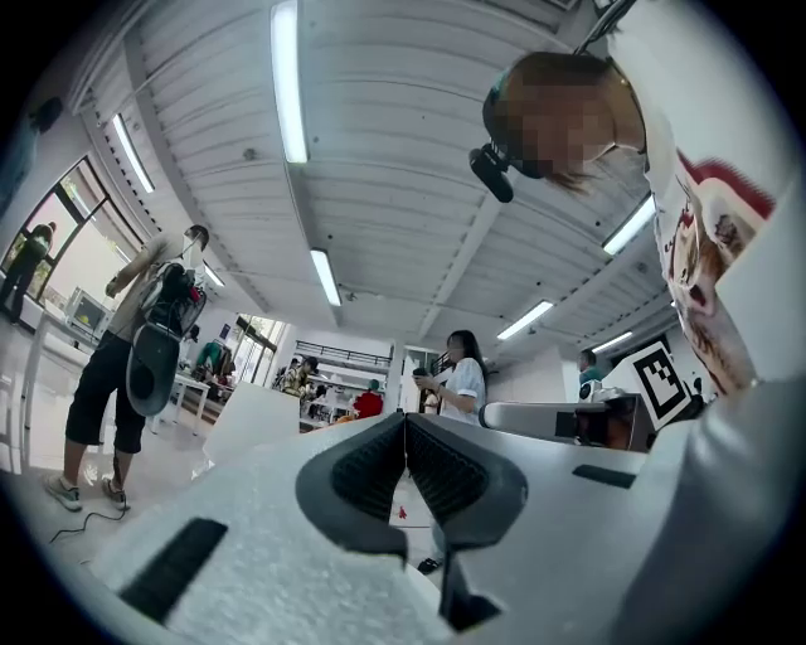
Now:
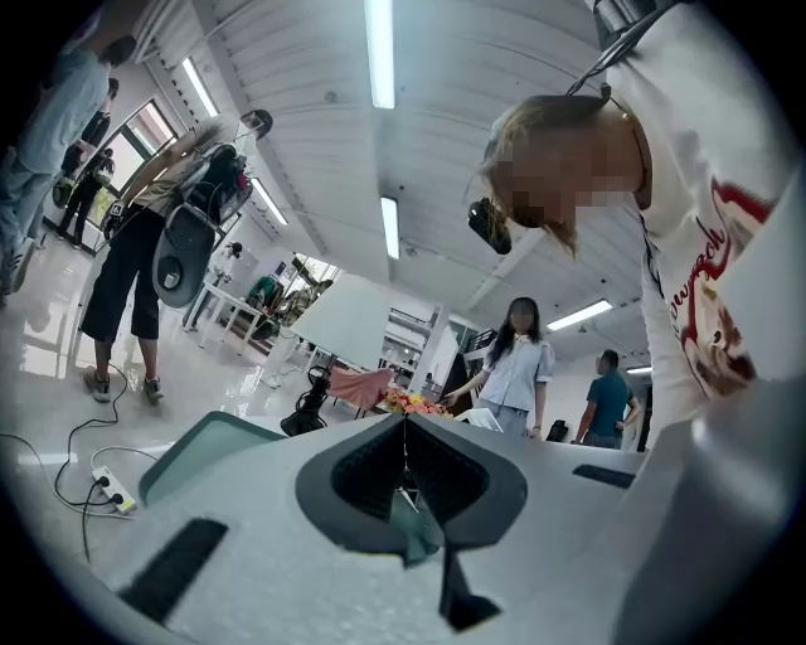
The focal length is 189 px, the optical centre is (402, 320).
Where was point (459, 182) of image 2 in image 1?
[383, 224]
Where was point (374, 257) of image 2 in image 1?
[317, 307]
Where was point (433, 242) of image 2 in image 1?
[371, 283]
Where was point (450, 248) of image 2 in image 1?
[388, 286]
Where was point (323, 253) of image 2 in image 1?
[265, 311]
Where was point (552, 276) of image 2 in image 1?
[490, 291]
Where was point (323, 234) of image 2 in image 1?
[262, 291]
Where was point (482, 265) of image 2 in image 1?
[422, 295]
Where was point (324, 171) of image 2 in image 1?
[252, 229]
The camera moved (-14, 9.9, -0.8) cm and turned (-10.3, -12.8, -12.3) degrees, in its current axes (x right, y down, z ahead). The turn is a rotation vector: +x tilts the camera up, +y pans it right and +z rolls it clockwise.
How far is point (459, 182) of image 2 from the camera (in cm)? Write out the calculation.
In image 1: (383, 224)
Lens distortion: too large to triangulate
Estimated depth: about 178.1 cm
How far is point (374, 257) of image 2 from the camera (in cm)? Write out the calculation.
In image 1: (317, 307)
Lens distortion: small
Without the rotation = (317, 307) rotated by (10.3, 12.8, 12.3) degrees = (370, 261)
Disparity in x = 370 - 374 = -4 px, too small to triangulate
Estimated depth: about 405.8 cm
